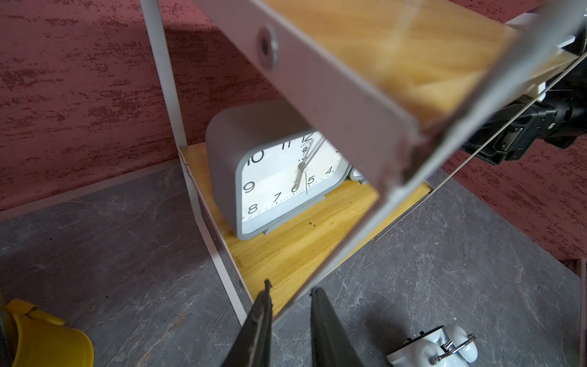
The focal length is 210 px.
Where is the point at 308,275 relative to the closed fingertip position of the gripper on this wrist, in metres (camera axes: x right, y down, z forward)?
(0.016, 0.030, 0.095)

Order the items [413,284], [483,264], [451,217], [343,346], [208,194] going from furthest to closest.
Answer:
[451,217] → [483,264] → [413,284] → [208,194] → [343,346]

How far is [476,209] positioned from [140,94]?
0.810 m

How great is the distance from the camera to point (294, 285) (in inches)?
7.19

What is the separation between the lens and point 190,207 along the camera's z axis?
14.67 inches

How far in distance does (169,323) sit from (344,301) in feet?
0.839

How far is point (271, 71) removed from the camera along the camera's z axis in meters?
0.064

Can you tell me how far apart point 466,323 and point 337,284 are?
24.0 centimetres

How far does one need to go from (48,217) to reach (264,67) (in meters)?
0.444

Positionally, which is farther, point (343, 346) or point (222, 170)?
point (222, 170)

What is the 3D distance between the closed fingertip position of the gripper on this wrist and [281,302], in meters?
0.090

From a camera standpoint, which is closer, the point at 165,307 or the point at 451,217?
the point at 165,307

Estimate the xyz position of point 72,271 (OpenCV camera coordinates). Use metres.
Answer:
(-0.297, 0.113, 0.278)

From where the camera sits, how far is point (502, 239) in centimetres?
51.4

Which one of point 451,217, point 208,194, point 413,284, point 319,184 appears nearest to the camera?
point 208,194

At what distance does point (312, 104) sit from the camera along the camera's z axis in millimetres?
58

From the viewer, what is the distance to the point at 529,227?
0.591m

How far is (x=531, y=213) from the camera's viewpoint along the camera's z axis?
578mm

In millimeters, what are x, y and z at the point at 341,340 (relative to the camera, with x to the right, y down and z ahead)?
(16, 47, 64)

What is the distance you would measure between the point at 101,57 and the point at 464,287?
704 mm

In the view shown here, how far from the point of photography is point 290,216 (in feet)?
0.708

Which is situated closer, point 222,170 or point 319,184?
point 222,170

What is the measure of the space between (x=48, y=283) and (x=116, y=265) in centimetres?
7.0

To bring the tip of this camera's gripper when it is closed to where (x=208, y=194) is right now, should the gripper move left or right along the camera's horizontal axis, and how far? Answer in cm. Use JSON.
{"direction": "left", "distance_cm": 8.5}

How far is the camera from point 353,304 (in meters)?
0.337

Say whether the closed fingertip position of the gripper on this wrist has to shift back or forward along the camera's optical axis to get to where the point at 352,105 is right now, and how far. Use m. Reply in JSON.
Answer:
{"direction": "back", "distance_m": 0.046}

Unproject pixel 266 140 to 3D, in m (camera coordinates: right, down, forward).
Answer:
(-0.017, -0.025, 0.136)
